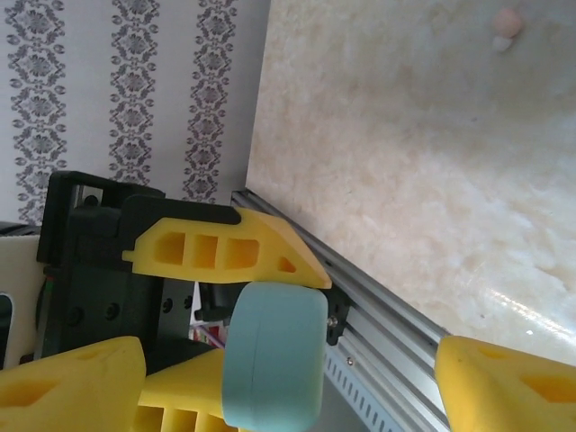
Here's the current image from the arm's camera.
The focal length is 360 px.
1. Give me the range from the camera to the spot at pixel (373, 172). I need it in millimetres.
The camera is 384 millimeters from the spot at pixel (373, 172).
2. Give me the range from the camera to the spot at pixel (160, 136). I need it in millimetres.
The camera is 652 millimeters from the spot at pixel (160, 136).
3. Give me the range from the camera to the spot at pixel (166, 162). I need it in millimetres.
The camera is 672 millimeters from the spot at pixel (166, 162).
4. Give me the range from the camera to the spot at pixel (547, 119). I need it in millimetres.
The camera is 237 millimeters from the spot at pixel (547, 119).
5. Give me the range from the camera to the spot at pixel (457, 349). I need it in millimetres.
The camera is 82 millimeters from the spot at pixel (457, 349).
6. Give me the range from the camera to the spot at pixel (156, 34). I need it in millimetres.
The camera is 594 millimeters from the spot at pixel (156, 34).
